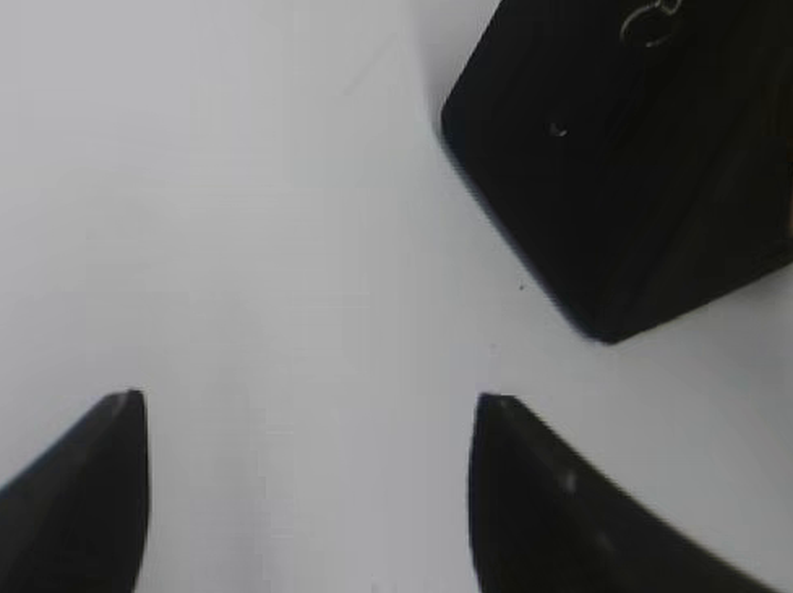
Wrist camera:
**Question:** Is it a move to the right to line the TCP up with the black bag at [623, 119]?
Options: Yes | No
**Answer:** Yes

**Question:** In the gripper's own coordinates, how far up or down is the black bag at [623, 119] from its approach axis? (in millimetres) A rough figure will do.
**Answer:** Up by 3 mm

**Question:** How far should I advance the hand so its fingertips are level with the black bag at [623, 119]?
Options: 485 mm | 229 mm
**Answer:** 229 mm

